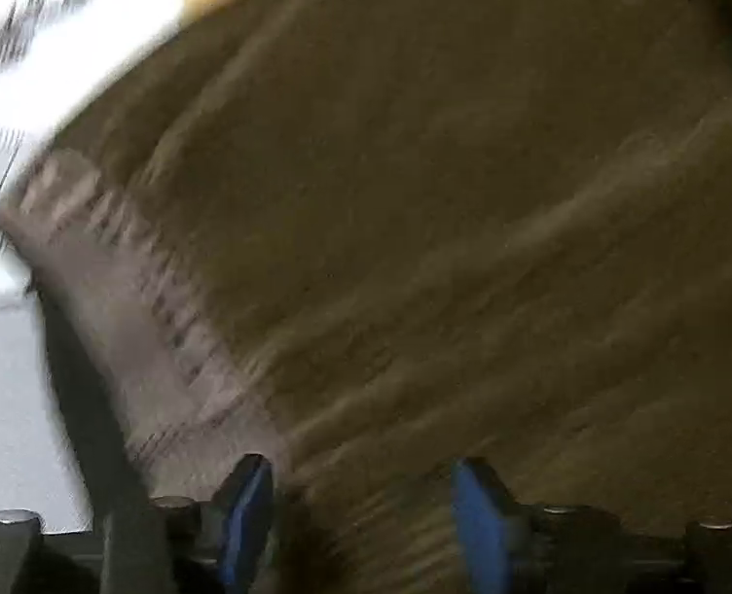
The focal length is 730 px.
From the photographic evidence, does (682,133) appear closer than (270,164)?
Yes

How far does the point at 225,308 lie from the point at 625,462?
12.8 centimetres

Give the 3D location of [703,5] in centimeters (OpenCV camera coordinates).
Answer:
(13.3, -11.5, 24.7)

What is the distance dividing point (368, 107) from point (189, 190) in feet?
0.23

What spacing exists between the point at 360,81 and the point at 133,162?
3.51 inches

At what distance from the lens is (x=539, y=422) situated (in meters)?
0.18

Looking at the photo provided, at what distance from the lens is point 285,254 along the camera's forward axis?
0.761ft

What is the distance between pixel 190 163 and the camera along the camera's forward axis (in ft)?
0.82

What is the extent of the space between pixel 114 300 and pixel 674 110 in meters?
0.20

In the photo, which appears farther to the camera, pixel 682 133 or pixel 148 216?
pixel 148 216

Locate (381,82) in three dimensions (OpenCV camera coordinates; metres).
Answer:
(0.006, -0.080, 0.262)

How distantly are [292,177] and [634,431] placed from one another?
5.55 inches

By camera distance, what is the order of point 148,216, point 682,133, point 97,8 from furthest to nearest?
1. point 97,8
2. point 148,216
3. point 682,133

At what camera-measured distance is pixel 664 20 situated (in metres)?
0.25

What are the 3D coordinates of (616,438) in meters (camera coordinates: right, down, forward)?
(0.064, 0.036, 0.176)

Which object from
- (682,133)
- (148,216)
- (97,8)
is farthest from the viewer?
(97,8)

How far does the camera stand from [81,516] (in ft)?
0.74

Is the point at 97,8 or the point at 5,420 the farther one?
the point at 97,8

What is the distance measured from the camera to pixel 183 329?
0.22m

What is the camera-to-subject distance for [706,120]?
21.6cm

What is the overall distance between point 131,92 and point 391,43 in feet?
0.34

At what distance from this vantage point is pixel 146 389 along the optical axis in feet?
0.72

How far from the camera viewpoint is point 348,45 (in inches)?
10.60
